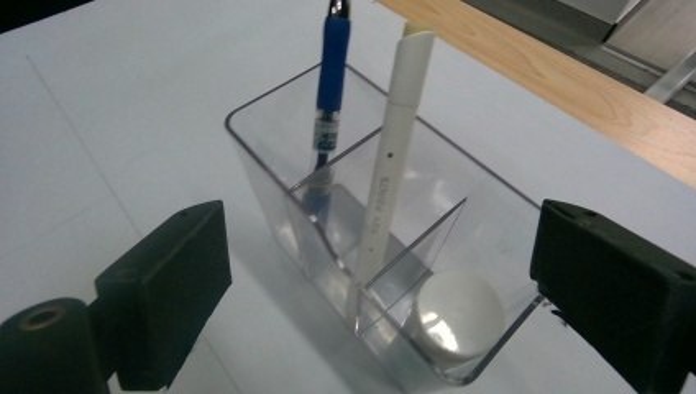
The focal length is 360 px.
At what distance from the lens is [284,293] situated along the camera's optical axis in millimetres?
207

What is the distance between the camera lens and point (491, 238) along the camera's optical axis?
15.1cm

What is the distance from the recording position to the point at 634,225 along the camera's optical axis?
0.754ft

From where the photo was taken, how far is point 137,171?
0.255m

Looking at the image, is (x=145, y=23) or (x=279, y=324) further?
(x=145, y=23)

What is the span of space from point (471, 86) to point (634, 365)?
0.885ft

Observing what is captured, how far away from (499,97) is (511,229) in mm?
193

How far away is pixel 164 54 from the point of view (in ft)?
1.067

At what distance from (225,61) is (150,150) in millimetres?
109

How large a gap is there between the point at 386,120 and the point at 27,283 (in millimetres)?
233

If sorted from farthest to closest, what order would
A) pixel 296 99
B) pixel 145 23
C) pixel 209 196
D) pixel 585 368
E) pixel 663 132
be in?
pixel 145 23 > pixel 663 132 > pixel 209 196 > pixel 585 368 > pixel 296 99

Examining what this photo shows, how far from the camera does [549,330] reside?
0.196 meters

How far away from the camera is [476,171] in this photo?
13.3 cm

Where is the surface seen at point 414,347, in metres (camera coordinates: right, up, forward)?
(0.021, -0.047, 0.110)

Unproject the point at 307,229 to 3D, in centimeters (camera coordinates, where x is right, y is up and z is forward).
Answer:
(-1.4, -1.2, 13.0)

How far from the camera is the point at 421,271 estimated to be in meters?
0.212

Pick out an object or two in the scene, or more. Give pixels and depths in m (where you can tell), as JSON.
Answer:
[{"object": "clear plastic organizer", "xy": [271, 132]}, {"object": "slim off-white pen", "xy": [393, 156], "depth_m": 0.145}, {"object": "blue pen", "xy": [332, 74], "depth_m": 0.153}]

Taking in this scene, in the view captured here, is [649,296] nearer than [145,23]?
Yes
